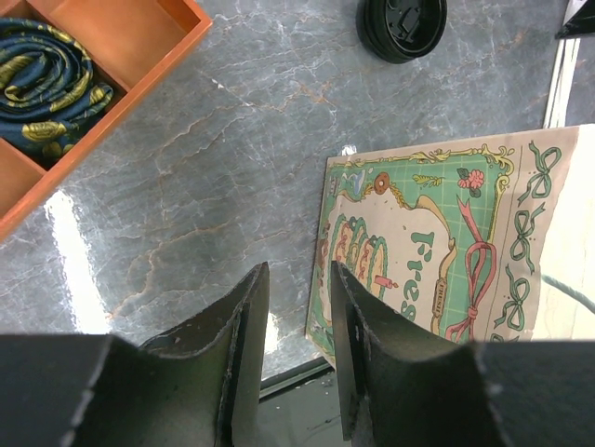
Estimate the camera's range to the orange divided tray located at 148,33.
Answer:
315 mm.
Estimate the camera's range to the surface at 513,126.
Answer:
554 mm.
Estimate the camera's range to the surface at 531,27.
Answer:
547 mm.
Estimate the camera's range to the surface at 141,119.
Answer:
323 mm.
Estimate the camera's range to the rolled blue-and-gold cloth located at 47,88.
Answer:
245 mm.
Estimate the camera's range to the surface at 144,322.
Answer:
344 mm.
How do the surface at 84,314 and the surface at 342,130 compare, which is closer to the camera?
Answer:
The surface at 84,314.
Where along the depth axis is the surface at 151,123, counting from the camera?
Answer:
327 mm.
